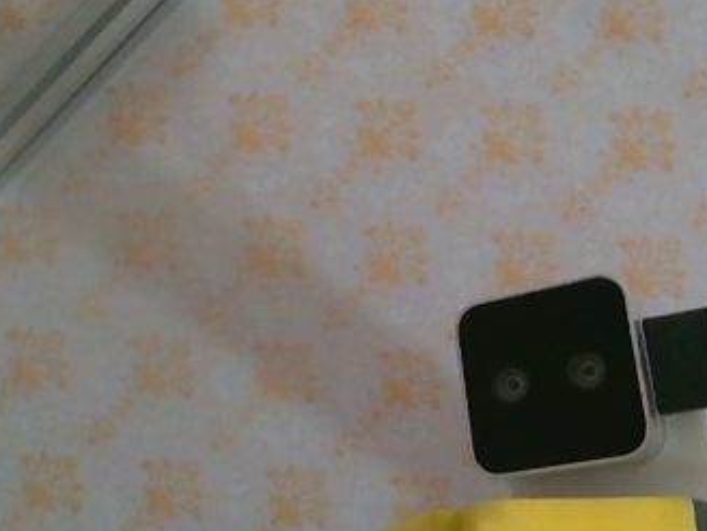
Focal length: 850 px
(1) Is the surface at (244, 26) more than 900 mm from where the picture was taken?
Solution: no
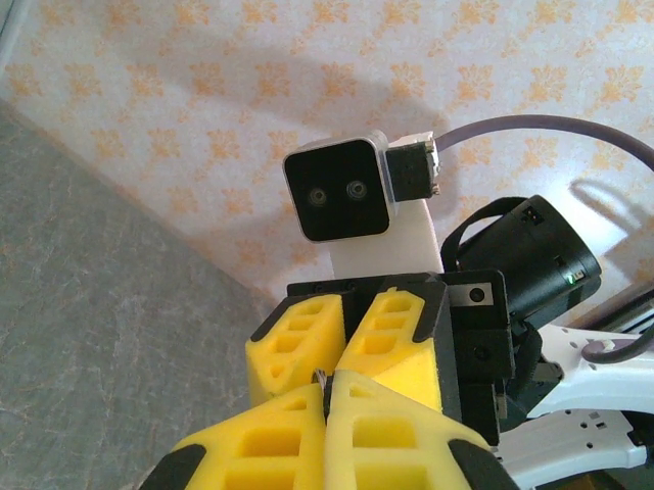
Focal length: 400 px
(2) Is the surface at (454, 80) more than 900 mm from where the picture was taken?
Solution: no
